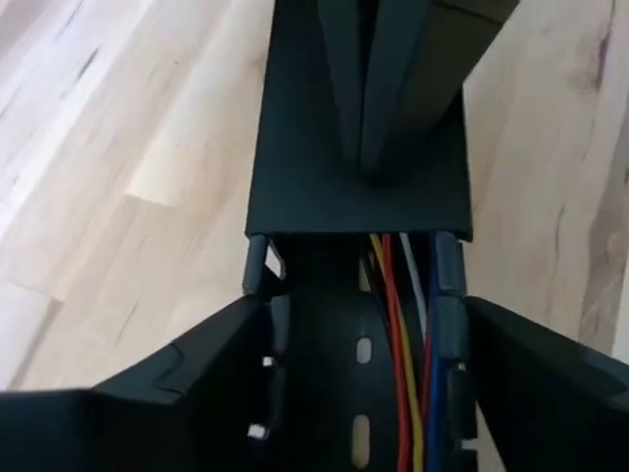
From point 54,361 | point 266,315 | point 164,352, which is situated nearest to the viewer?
point 164,352

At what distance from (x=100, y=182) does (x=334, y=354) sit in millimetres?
122

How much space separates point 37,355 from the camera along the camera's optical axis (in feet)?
0.494

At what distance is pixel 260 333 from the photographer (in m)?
0.092

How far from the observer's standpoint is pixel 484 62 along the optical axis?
15.4 centimetres

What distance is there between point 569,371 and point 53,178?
194 mm

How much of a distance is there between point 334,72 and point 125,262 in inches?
4.20

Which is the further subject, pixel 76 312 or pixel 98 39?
pixel 98 39

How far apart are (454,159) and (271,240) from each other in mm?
47

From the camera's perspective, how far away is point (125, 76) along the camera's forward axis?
7.60 inches

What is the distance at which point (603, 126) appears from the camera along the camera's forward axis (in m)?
0.134

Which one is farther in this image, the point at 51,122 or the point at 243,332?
the point at 51,122

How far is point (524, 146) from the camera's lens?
138 millimetres

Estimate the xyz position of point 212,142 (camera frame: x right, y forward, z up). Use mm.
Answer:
(-40, 168, 37)

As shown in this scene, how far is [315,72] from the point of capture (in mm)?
110

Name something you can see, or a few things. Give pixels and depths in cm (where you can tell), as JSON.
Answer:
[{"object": "cables", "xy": [402, 327]}, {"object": "open black slotted duct", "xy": [358, 392], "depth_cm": 10.9}]

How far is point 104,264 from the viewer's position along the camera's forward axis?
0.158 meters

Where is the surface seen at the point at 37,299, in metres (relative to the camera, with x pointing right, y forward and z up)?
(-0.102, 0.159, -0.024)
